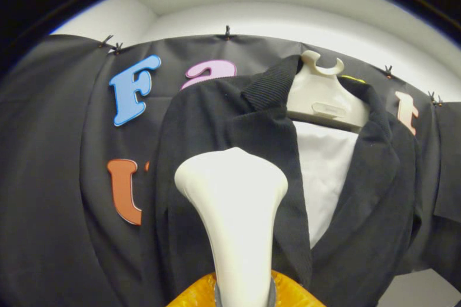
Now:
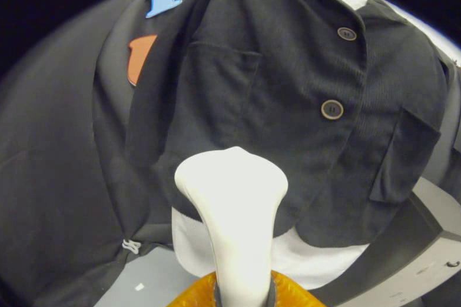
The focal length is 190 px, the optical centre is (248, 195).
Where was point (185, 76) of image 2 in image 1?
out of view
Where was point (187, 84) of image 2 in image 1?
out of view
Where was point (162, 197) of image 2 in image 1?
hidden
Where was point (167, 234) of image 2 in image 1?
out of view
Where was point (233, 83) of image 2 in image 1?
out of view
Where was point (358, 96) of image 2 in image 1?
out of view
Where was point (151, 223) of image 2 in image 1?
out of view
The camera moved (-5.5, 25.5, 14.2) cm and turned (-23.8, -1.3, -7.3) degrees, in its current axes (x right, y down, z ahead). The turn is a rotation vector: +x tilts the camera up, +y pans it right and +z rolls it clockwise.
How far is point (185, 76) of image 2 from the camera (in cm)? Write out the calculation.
In image 1: out of view, so can't triangulate
Depth by eye ≈ 15.6 cm
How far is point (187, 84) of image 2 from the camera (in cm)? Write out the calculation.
In image 1: out of view, so can't triangulate
Depth by eye ≈ 16.1 cm
